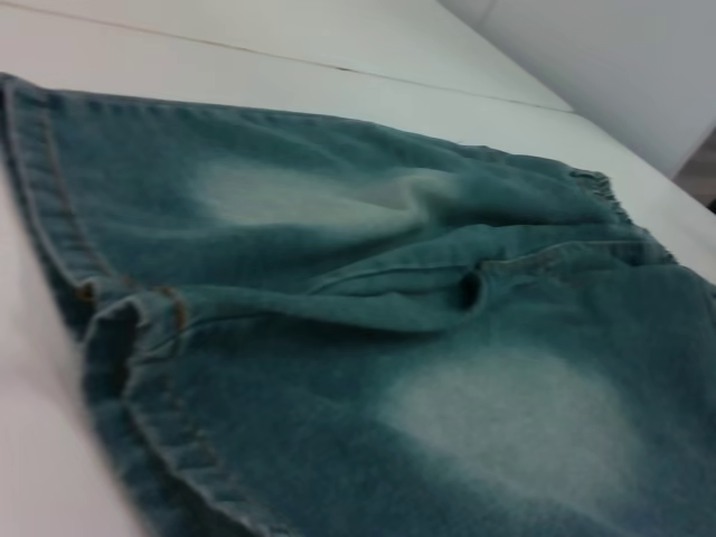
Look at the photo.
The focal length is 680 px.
In camera coordinates, point (497, 305) has a depth of 15 in.
Point (514, 56) and point (621, 185) are 16 in apart.
From the lens, point (514, 56) is about 42 in away.
The distance between the camera and point (87, 404) comes out to 9 in.
Along the camera's viewing axis, point (393, 239) is 15 in out.
The actual distance between point (316, 233) and point (87, 439) is close to 6 in.
